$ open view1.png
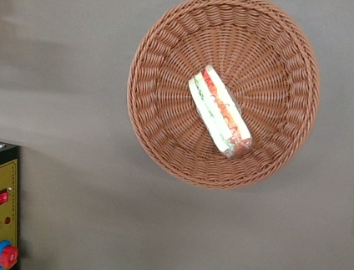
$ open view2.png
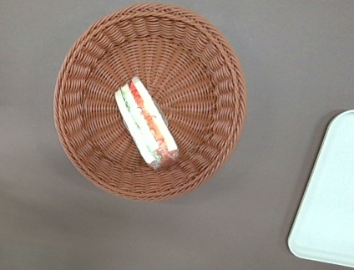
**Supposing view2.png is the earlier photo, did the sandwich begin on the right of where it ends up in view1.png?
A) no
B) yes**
A

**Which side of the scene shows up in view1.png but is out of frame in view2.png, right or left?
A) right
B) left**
B

